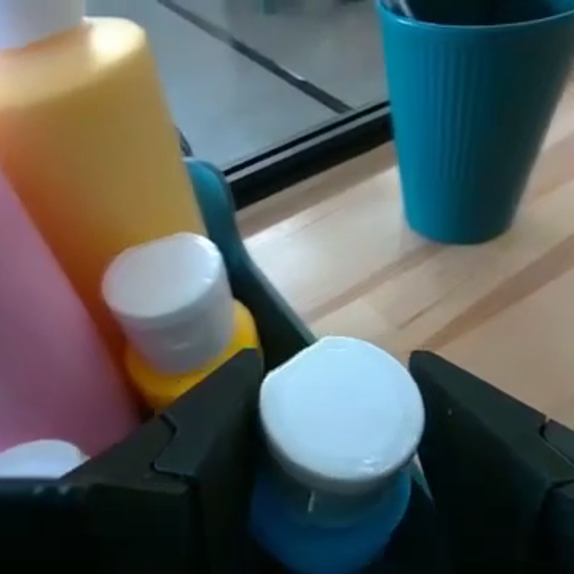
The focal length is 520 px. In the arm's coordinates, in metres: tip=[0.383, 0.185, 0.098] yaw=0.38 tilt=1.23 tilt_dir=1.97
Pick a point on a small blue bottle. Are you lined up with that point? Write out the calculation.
Small blue bottle: at (340, 405)
Spot straight below the gripper: (333, 381)
Offset right in the image ≈ 0.000 m
Offset up in the image ≈ -0.018 m
Image right, in the arm's axes = (cos(yaw), sin(yaw)) = (cos(0.38), sin(0.38)) = (0.929, 0.371)
Image up, in the arm's axes = (-sin(yaw), cos(yaw)) = (-0.371, 0.929)
Move = offset right × image right + offset up × image up = 0.000 × (0.929, 0.371) + (-0.018) × (-0.371, 0.929) = (0.007, -0.017) m
New position = tip + move = (0.383, 0.185) + (0.007, -0.017) = (0.390, 0.168) m
Distance to move = √(0.007² + (-0.017)²) = 0.018 m
Lined up (within 0.02 m)? 0.018 < 0.02, so yes
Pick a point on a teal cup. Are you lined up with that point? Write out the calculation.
Teal cup: at (482, 53)
Spot straight below the gripper: (333, 381)
Offset right in the image ≈ 0.060 m
Offset up in the image ≈ 0.114 m
Image right, in the arm's axes = (cos(yaw), sin(yaw)) = (cos(0.38), sin(0.38)) = (0.929, 0.371)
Image up, in the arm's axes = (-sin(yaw), cos(yaw)) = (-0.371, 0.929)
Move = offset right × image right + offset up × image up = 0.060 × (0.929, 0.371) + 0.114 × (-0.371, 0.929) = (0.013, 0.128) m
New position = tip + move = (0.383, 0.185) + (0.013, 0.128) = (0.396, 0.313) m
Distance to move = √(0.013² + 0.128²) = 0.129 m
Lined up (within 0.02 m)? 0.129 ≥ 0.02, so no
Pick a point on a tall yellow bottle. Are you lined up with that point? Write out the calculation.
Tall yellow bottle: at (50, 90)
Spot straight below the gripper: (333, 381)
Offset right in the image ≈ -0.052 m
Offset up in the image ≈ 0.029 m
Image right, in the arm's axes = (cos(yaw), sin(yaw)) = (cos(0.38), sin(0.38)) = (0.929, 0.371)
Image up, in the arm's axes = (-sin(yaw), cos(yaw)) = (-0.371, 0.929)
Move = offset right × image right + offset up × image up = -0.052 × (0.929, 0.371) + 0.029 × (-0.371, 0.929) = (-0.059, 0.008) m
New position = tip + move = (0.383, 0.185) + (-0.059, 0.008) = (0.324, 0.193) m
Distance to move = √((-0.059)² + 0.008²) = 0.060 m
Lined up (within 0.02 m)? 0.060 ≥ 0.02, so no
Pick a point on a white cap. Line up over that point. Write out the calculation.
White cap: at (166, 294)
Spot straight below the gripper: (333, 381)
Offset right in the image ≈ -0.033 m
Offset up in the image ≈ 0.009 m
Image right, in the arm's axes = (cos(yaw), sin(yaw)) = (cos(0.38), sin(0.38)) = (0.929, 0.371)
Image up, in the arm's axes = (-sin(yaw), cos(yaw)) = (-0.371, 0.929)
Move = offset right × image right + offset up × image up = -0.033 × (0.929, 0.371) + 0.009 × (-0.371, 0.929) = (-0.034, -0.004) m
New position = tip + move = (0.383, 0.185) + (-0.034, -0.004) = (0.349, 0.181) m
Distance to move = √((-0.034)² + (-0.004)²) = 0.034 m
Lined up to begin with (within 0.02 m)? 0.034 ≥ 0.02, so no
